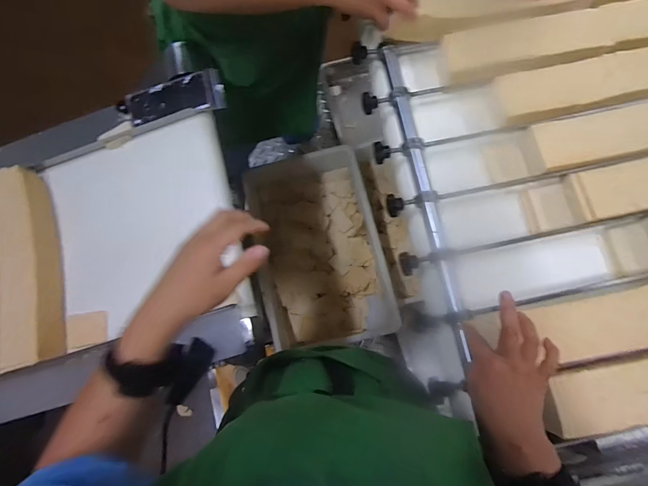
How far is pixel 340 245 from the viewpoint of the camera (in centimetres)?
129.2

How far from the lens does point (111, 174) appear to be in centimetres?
72.7

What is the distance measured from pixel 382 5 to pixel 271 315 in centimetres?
93.9

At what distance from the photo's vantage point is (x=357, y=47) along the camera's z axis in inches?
24.77

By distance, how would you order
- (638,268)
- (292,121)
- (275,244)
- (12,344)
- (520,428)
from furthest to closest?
(275,244) > (292,121) > (12,344) > (638,268) > (520,428)

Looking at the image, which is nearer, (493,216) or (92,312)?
(493,216)

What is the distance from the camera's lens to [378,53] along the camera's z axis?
64.1 centimetres

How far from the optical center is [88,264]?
704 mm

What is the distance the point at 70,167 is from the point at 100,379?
21.12 inches

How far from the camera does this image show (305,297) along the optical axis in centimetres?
127.3

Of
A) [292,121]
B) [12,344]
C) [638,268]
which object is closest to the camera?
[638,268]

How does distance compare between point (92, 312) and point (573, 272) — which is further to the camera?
point (92, 312)

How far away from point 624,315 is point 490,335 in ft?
0.600

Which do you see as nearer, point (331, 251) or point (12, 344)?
point (12, 344)

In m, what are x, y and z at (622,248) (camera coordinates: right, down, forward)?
(0.459, 0.008, 0.564)

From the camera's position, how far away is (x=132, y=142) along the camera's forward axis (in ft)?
2.372

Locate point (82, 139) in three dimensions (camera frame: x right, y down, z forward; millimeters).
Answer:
(-669, -288, 1012)

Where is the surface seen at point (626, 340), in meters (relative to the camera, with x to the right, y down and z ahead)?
(0.397, 0.128, 0.482)

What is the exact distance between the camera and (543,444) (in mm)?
398

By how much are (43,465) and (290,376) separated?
276mm

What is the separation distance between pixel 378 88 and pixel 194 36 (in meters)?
0.377

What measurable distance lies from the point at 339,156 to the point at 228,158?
476 millimetres

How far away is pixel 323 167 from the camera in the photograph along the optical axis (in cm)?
134.6
